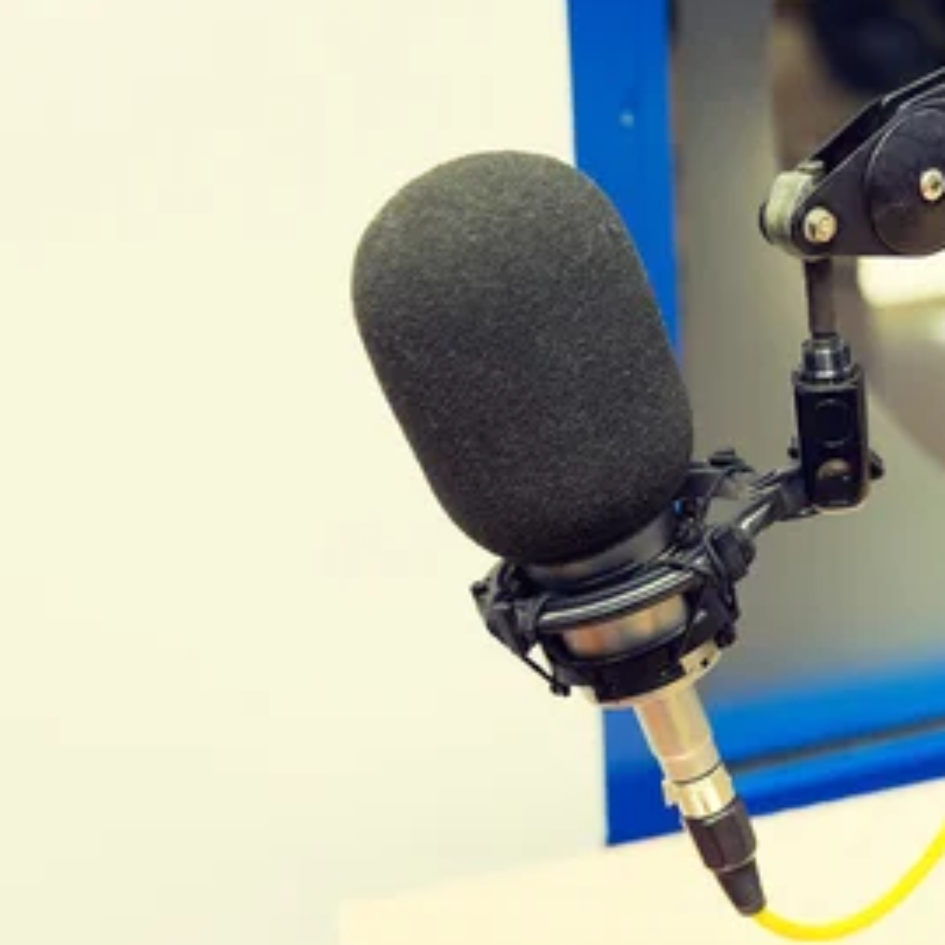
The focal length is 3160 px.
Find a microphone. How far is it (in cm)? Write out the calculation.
Pixel: (568, 456)
Edge pixels: (442, 169), (764, 904)
Apparent size = sqrt((764 - 442)**2 + (904 - 169)**2) = 802 px
Physical size ~ 21.5 cm
Depth = focal length * physical size / apparent size = 3160 * 21.5 / 802 = 84.7 cm
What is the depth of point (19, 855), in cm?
108.3
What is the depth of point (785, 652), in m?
1.225
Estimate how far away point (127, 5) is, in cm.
102.4
